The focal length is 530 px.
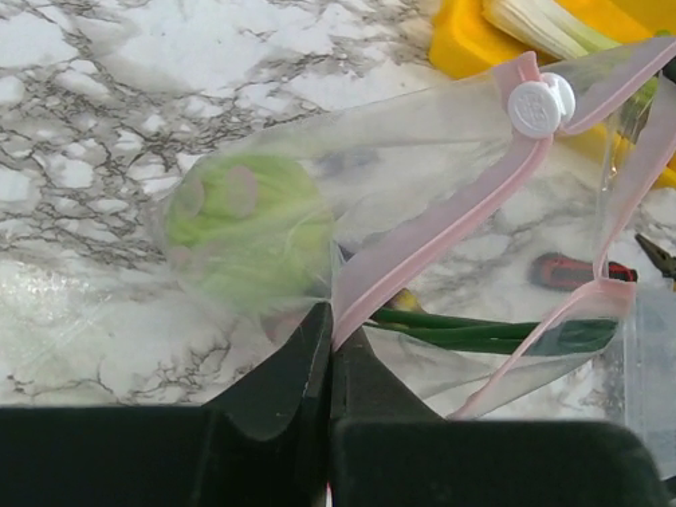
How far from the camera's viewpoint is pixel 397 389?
0.290ft

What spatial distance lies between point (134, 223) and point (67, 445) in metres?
0.388

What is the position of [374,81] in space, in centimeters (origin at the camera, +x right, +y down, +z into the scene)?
(3.5, -16.3, 49.6)

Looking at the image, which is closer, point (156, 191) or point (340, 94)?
point (156, 191)

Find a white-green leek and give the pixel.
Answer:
(553, 16)

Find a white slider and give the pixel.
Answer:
[539,105]

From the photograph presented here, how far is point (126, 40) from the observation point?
40.7 centimetres

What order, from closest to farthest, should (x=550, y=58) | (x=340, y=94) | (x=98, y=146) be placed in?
(x=98, y=146)
(x=340, y=94)
(x=550, y=58)

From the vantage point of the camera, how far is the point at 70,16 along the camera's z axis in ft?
1.288

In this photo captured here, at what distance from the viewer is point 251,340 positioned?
1.385ft

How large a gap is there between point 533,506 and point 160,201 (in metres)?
0.402

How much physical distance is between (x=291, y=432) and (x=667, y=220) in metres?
0.737

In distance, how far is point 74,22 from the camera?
393 mm

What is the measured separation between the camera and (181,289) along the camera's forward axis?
0.401 m

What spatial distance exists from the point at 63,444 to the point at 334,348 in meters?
0.081

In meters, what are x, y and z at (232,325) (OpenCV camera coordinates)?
(-0.083, 0.057, 0.417)

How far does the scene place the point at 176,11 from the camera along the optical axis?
1.396 feet

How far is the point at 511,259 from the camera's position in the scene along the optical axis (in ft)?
1.768

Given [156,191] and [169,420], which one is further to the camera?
[156,191]
